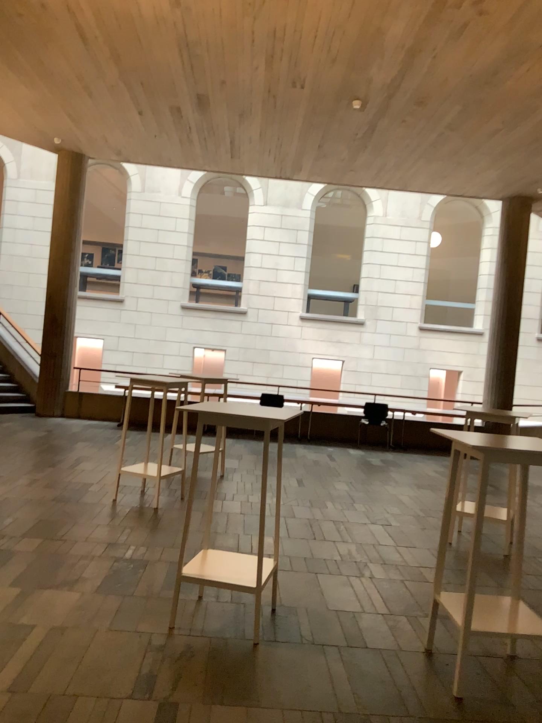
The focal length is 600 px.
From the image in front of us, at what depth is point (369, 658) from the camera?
3031 millimetres

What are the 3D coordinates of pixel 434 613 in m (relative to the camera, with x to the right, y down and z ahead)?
(0.89, 1.39, 3.29)

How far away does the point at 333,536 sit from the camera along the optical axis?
16.2 ft

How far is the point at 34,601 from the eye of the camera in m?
3.33

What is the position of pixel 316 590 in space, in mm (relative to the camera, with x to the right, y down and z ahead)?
(281, 1475, 3836)

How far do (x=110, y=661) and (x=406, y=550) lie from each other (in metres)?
2.66

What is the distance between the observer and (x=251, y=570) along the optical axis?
3344mm

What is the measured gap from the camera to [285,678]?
2.79 m

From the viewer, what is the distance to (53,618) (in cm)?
315

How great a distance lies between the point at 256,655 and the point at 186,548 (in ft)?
5.09

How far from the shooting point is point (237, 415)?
10.7 feet

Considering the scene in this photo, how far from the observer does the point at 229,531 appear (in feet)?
15.9

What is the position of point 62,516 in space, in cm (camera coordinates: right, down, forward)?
(-167, 125, 478)

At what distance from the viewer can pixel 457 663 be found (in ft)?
8.84
